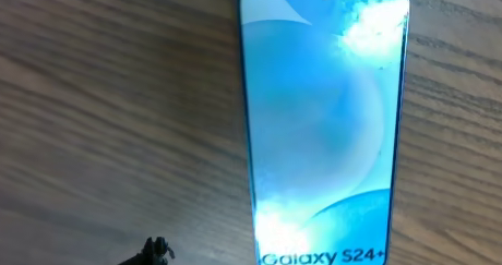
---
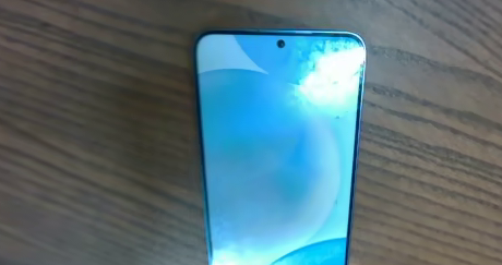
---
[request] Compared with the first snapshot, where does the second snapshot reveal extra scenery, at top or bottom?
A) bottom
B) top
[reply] B) top
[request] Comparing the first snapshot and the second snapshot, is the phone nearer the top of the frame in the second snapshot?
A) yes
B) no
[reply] B) no
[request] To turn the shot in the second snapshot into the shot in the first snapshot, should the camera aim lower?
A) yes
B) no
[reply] A) yes
